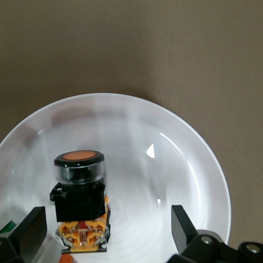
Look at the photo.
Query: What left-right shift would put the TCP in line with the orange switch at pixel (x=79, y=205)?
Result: left: 18 mm
